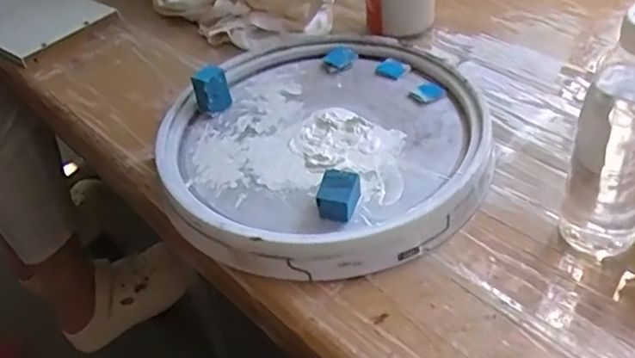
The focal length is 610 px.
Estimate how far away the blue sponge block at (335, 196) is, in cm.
47.2
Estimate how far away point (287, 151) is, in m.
0.53
